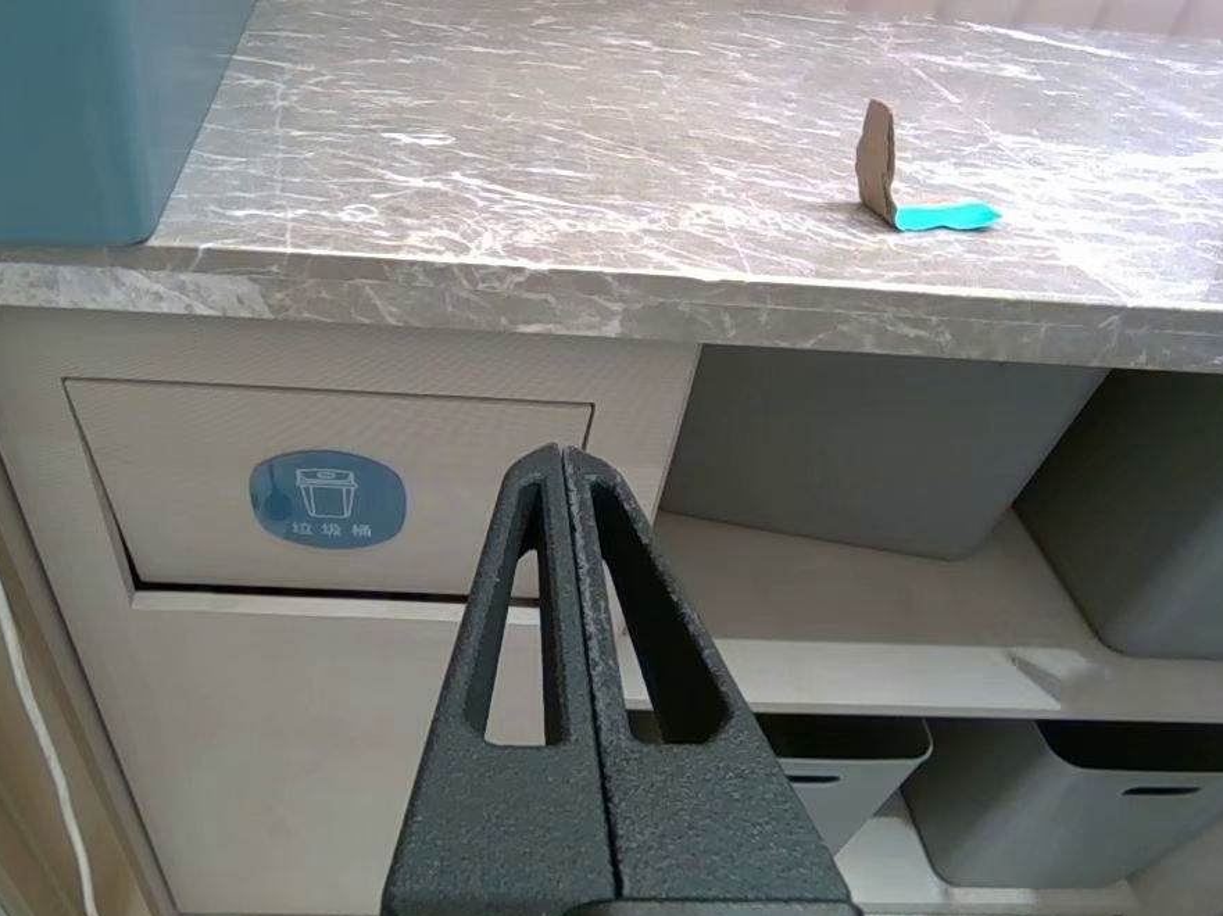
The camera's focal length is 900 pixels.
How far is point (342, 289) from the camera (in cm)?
42.5
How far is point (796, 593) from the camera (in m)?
0.858
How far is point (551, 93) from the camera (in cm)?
59.4
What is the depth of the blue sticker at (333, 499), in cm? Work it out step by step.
True size ≈ 10.2 cm
Opposite edges: (251, 499), (406, 499)
Size in the image = 406 − 251 = 155 px
Distance from the camera = focal length × true size / size in the image = 900 × 10.2 / 155 = 59.2 cm
